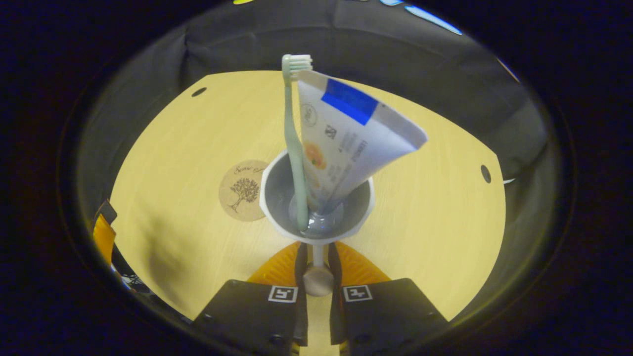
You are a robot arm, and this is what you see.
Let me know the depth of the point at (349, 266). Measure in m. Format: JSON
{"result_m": 0.096}

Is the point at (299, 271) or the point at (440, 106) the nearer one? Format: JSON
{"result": "point at (299, 271)"}

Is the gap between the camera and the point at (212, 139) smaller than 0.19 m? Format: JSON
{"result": false}

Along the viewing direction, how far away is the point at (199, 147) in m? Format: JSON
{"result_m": 0.238}

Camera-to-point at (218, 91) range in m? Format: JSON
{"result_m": 0.325}

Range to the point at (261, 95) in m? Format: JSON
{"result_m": 0.301}

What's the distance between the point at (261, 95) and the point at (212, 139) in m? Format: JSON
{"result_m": 0.163}

